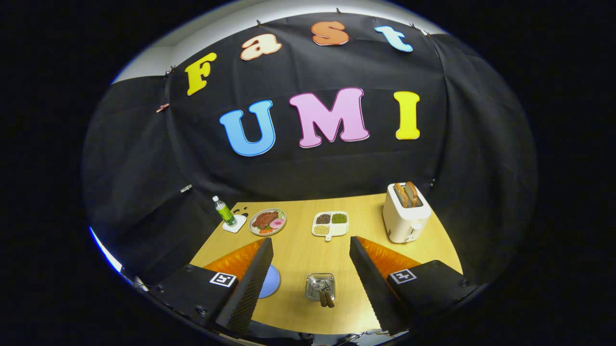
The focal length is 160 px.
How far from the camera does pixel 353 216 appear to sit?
70.1 centimetres

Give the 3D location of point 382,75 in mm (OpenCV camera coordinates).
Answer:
(366, -618, 576)

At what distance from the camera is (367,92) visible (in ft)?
2.10

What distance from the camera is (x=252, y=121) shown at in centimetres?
75.3

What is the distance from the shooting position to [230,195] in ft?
3.45

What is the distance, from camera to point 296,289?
0.39m

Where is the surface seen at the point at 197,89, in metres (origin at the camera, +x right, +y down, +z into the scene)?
(-0.743, -0.671, 0.637)

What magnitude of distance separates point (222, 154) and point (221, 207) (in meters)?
0.39

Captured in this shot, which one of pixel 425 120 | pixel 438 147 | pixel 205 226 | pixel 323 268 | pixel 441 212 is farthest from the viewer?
pixel 205 226

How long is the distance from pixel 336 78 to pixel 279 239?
915 mm

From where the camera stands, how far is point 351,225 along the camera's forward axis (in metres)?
0.65

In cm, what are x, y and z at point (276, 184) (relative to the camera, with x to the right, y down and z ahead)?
(-21.3, 3.7, 94.5)

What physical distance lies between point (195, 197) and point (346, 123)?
121.2 cm

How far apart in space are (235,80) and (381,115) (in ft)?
2.69

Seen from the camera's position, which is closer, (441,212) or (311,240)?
(311,240)

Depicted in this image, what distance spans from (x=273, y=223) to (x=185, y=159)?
0.88 meters

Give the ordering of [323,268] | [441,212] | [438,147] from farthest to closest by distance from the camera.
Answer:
1. [441,212]
2. [438,147]
3. [323,268]

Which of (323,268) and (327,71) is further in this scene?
(327,71)

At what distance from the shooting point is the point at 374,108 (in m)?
0.68

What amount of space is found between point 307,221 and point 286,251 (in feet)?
0.69

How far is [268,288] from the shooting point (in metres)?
0.40

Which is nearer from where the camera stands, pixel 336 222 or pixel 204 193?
pixel 336 222

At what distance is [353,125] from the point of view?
0.74m
